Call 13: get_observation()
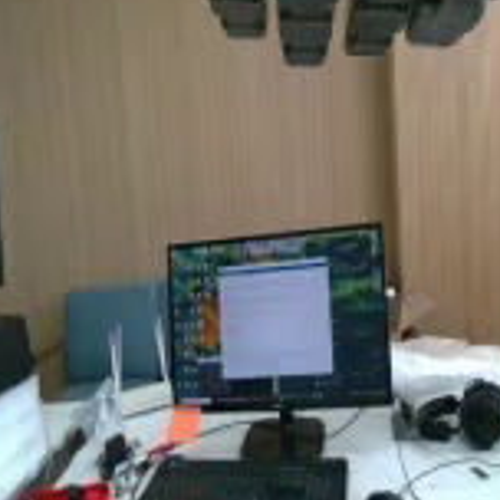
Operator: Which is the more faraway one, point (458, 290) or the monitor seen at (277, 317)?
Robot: point (458, 290)
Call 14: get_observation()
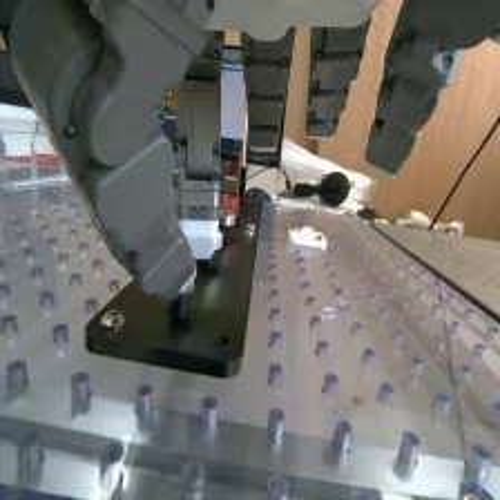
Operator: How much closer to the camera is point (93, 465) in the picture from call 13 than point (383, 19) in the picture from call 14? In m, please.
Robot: 1.30
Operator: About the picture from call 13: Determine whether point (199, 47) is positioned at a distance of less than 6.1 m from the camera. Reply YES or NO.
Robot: YES
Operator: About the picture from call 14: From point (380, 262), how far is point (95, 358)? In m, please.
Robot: 0.27
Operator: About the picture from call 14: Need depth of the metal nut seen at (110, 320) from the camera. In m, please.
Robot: 0.14
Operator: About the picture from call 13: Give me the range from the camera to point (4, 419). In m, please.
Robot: 1.27
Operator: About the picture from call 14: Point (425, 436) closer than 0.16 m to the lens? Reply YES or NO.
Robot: YES
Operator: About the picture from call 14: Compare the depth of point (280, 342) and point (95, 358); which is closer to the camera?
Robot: point (95, 358)
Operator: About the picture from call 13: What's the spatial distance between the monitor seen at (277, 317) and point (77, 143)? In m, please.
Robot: 2.17
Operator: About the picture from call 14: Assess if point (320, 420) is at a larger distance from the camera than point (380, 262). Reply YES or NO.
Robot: NO
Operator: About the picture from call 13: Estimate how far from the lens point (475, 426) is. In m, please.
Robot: 0.99
